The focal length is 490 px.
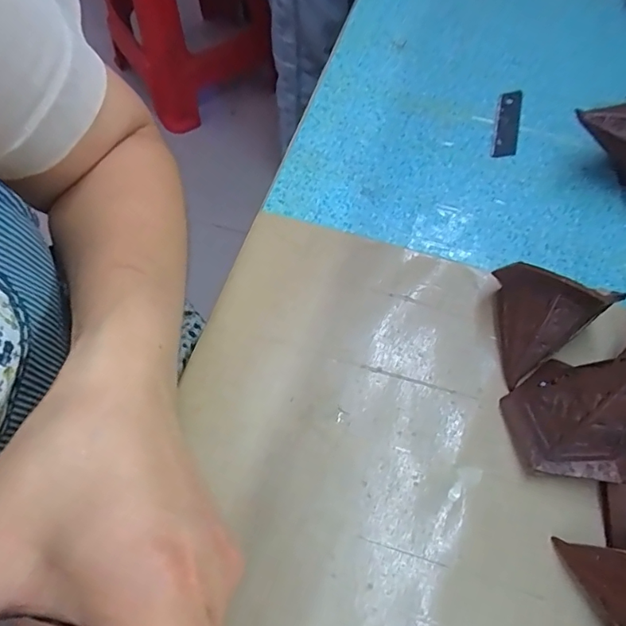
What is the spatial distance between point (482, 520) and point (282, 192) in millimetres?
239

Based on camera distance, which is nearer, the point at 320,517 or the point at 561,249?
the point at 320,517

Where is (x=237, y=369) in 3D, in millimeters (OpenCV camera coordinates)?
(-43, 32, 279)

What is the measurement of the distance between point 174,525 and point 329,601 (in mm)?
129

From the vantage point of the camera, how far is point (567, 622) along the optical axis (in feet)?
0.73

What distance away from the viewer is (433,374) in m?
0.28

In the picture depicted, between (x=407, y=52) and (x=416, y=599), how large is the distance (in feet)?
1.31

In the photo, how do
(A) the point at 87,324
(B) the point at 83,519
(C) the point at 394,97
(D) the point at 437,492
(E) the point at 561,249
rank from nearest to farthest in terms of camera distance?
(B) the point at 83,519, (A) the point at 87,324, (D) the point at 437,492, (E) the point at 561,249, (C) the point at 394,97

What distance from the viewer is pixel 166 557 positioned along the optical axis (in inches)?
5.19

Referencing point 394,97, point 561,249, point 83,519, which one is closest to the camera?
point 83,519

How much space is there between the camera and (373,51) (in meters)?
0.41

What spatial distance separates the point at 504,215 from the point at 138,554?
29.6 cm

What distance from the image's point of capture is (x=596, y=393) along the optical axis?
0.754ft

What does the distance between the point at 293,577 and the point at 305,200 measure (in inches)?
9.10

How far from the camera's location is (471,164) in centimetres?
35.3

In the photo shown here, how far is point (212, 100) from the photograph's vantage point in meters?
1.60

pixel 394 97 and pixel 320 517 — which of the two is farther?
pixel 394 97

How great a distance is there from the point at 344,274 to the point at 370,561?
6.39 inches

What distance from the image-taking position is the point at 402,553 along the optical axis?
24.1 centimetres

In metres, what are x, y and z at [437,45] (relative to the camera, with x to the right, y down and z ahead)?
(0.107, -0.231, 0.424)

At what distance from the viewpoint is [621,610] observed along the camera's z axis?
0.21 m

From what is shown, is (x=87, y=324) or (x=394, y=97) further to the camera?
(x=394, y=97)

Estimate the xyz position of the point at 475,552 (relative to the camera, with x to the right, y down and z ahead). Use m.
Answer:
(0.080, 0.118, 0.240)
